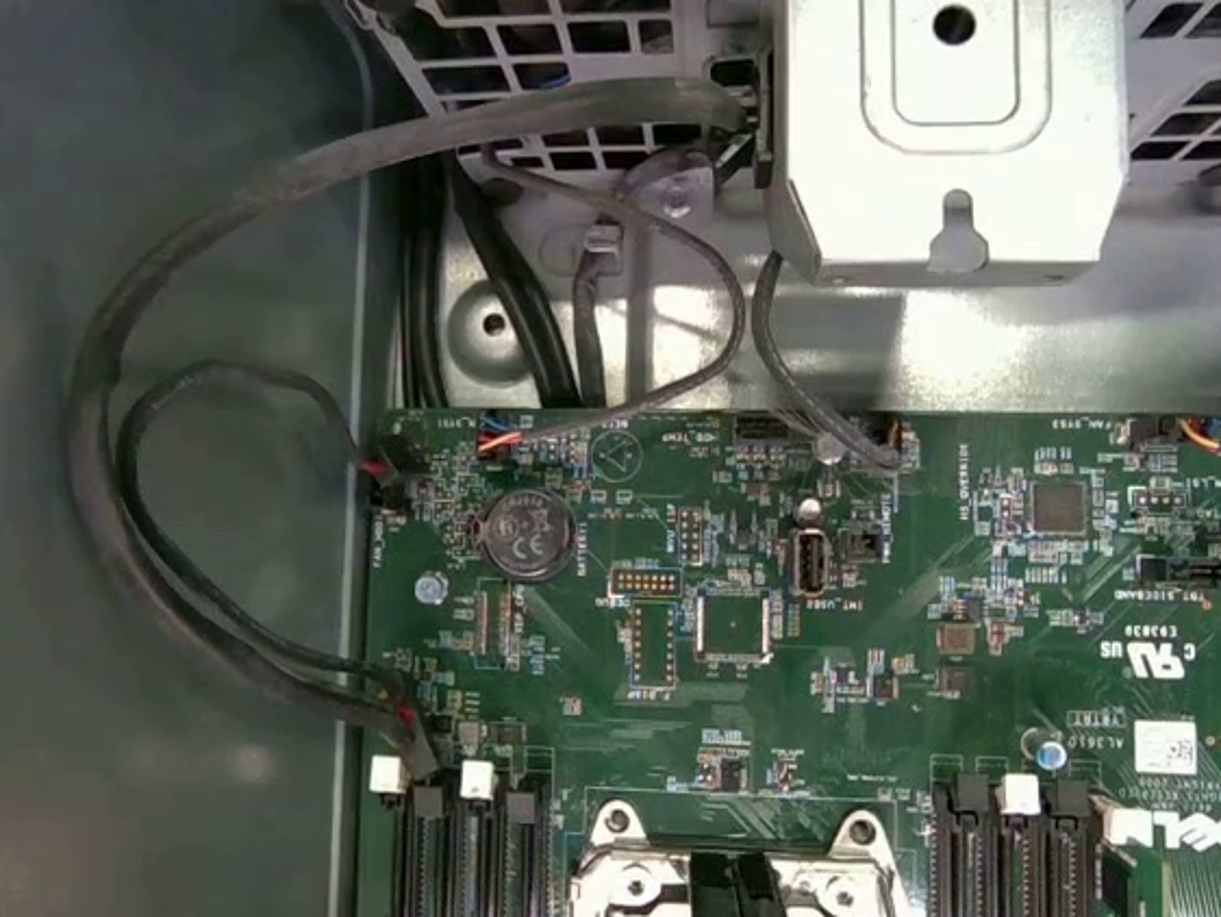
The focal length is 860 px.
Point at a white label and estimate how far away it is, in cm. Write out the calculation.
Location: (1167, 742)
Opposite edges: (1135, 747), (1196, 747)
Size in the image = 1196 - 1135 = 61 px
True size: about 1.3 cm
Distance = focal length * true size / size in the image = 860 * 1.3 / 61 = 18.3 cm
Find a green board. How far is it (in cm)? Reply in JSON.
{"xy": [1089, 583], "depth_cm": 19.4}
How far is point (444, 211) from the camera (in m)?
0.234
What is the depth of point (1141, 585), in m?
0.193
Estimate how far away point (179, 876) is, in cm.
14.1
